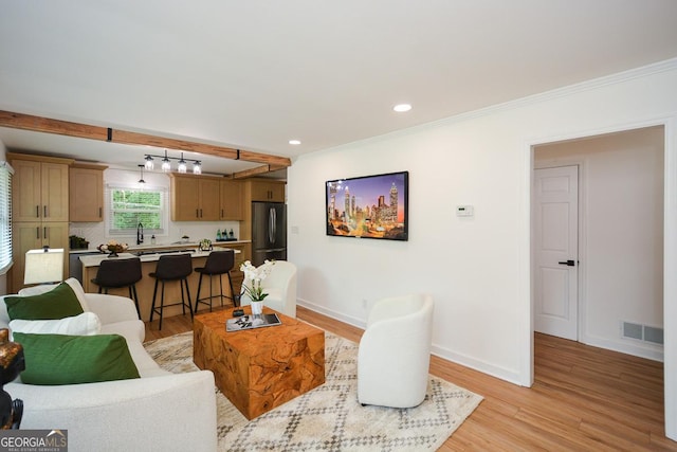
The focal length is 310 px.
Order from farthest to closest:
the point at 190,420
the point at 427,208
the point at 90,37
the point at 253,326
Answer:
1. the point at 427,208
2. the point at 253,326
3. the point at 90,37
4. the point at 190,420

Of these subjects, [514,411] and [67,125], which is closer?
[514,411]

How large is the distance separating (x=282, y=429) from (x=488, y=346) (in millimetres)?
1965

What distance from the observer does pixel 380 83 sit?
7.65 ft

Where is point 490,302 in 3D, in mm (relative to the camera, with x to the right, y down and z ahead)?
(1403, 704, 2910)

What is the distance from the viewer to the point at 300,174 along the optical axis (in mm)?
5062

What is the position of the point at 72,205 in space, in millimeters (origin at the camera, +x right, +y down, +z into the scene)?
(-4287, -324, 5074)

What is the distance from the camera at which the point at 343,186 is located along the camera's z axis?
4266 millimetres

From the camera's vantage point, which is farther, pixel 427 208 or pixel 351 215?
pixel 351 215

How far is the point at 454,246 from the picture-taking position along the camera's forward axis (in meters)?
3.16

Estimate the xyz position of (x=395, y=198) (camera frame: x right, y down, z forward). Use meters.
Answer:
(0.66, -0.32, 3.66)

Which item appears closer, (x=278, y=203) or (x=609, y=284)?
(x=609, y=284)

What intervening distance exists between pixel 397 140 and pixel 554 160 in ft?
6.29

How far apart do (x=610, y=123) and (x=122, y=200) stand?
6.98 meters

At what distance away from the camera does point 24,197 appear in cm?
441

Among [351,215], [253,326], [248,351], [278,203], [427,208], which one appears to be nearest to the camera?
[248,351]

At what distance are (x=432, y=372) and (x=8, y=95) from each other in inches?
170

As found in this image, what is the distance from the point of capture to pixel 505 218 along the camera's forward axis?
279 cm

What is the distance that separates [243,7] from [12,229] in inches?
197

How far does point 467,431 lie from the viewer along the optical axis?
6.94 ft

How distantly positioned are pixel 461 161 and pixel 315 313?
298cm

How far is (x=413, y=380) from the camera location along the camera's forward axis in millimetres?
2268

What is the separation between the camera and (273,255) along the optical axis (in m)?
6.89
